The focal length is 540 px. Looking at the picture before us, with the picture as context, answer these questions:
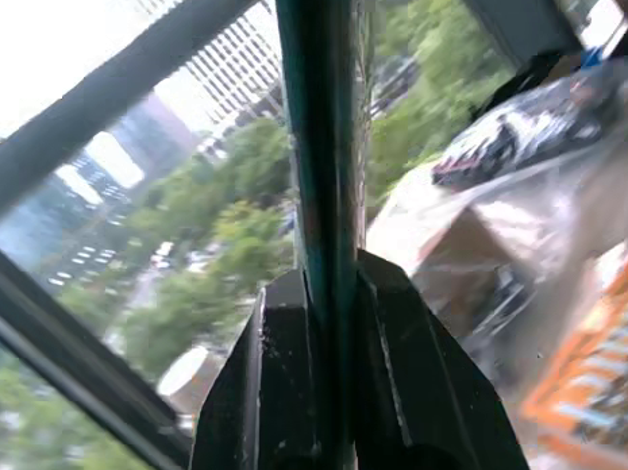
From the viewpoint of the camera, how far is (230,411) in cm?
6.2

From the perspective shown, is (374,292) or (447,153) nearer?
(374,292)

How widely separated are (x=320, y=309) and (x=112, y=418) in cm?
78.7

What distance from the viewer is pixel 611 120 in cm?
58.9

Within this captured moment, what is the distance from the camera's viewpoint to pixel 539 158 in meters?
0.579

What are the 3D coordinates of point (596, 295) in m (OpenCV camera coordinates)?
(0.203, 0.044, 0.394)

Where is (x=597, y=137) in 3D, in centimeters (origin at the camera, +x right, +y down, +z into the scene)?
(29.4, -10.2, 57.3)

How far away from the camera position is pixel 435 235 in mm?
477

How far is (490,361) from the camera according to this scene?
398 millimetres

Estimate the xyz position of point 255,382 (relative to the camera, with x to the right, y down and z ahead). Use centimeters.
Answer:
(-0.7, 1.8, 6.3)

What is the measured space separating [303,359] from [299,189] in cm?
2.1

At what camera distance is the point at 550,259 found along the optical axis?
464 mm

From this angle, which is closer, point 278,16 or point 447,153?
point 278,16

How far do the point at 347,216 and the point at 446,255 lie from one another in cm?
41.7

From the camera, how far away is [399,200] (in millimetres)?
864

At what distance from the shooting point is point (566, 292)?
415 mm

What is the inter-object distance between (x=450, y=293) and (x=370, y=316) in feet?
1.254

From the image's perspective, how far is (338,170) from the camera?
0.063 m

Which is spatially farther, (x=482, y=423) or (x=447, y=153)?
(x=447, y=153)

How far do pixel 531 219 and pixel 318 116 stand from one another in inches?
20.20
